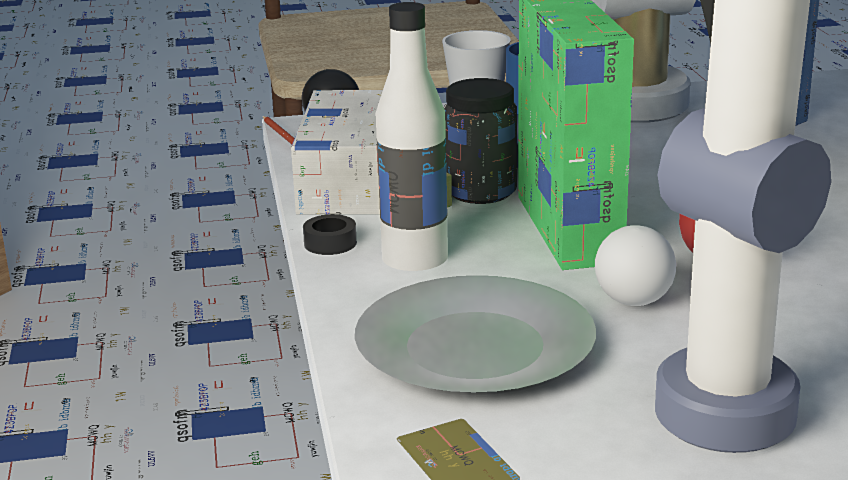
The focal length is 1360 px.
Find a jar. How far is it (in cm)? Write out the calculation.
Position in the image: (481, 140)
Edge pixels: (480, 78), (480, 203)
Size in pixels = 203 − 78 = 125 px
Real size ≈ 12.2 cm
Distance = focal length × real size ÷ size in pixels = 1360 × 12.2 ÷ 125 = 132.7 cm
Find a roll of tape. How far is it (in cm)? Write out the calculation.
Position in the image: (329, 234)
Edge pixels: (303, 234), (355, 234)
Size in pixels = 355 − 303 = 52 px
Real size ≈ 4.7 cm
Distance = focal length × real size ÷ size in pixels = 1360 × 4.7 ÷ 52 = 122.9 cm
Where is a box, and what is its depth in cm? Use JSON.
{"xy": [337, 154], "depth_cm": 129.5}
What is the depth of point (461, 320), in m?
1.112
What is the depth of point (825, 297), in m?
1.140
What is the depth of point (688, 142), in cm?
89.3
